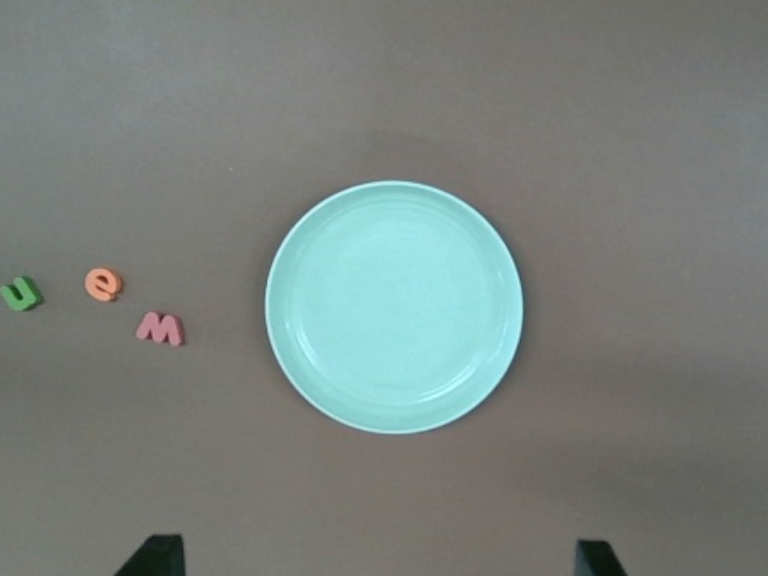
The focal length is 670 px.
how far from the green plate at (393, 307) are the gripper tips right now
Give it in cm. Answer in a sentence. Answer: The green plate at (393, 307) is located 37 cm from the end effector's fingertips.
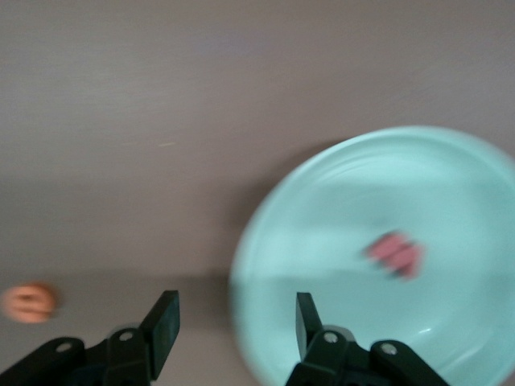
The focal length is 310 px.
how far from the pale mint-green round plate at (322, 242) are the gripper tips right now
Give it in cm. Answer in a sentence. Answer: The pale mint-green round plate at (322, 242) is located 7 cm from the end effector's fingertips.
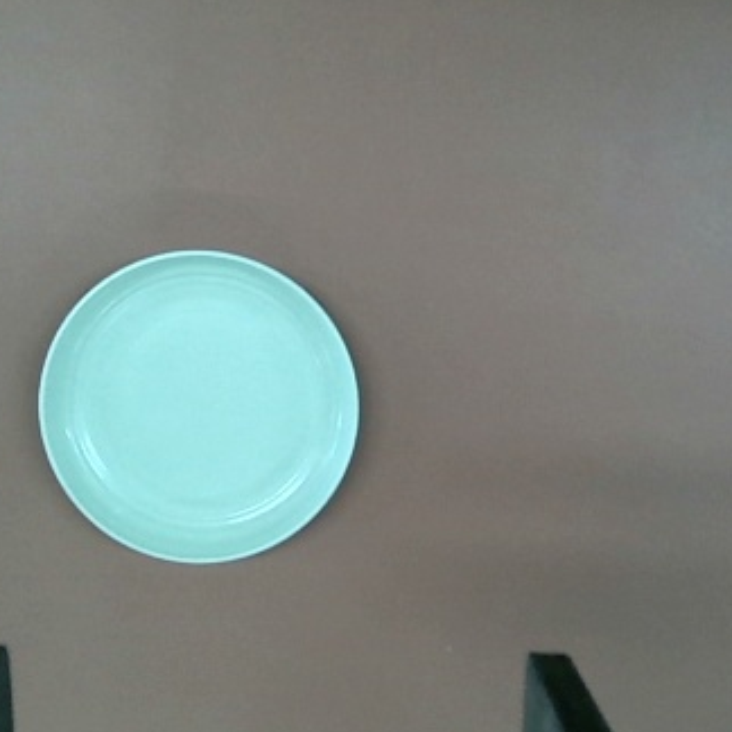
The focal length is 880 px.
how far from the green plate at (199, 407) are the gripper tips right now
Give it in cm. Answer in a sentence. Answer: The green plate at (199, 407) is located 41 cm from the end effector's fingertips.
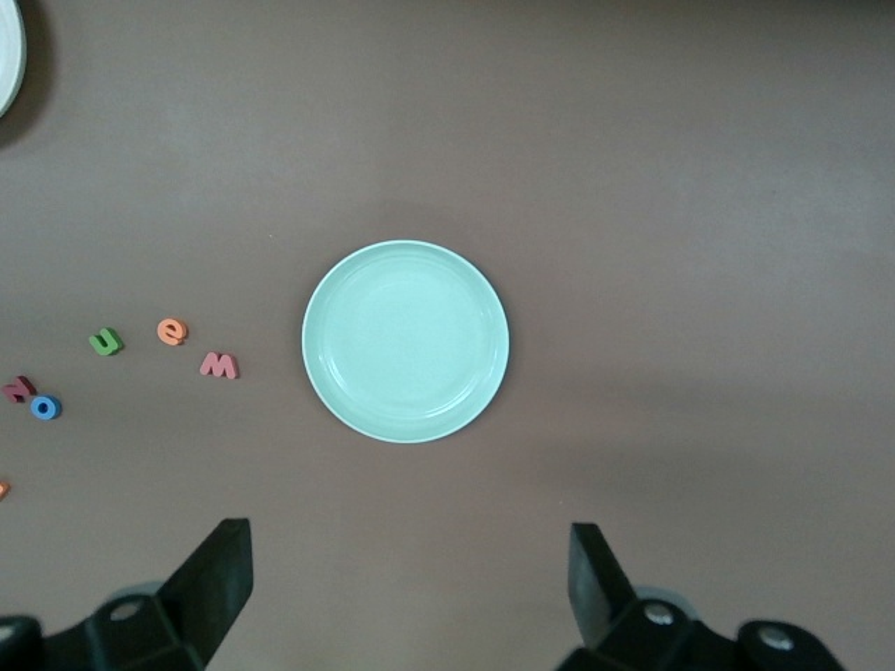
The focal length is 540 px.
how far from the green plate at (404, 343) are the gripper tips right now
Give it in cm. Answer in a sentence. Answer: The green plate at (404, 343) is located 38 cm from the end effector's fingertips.
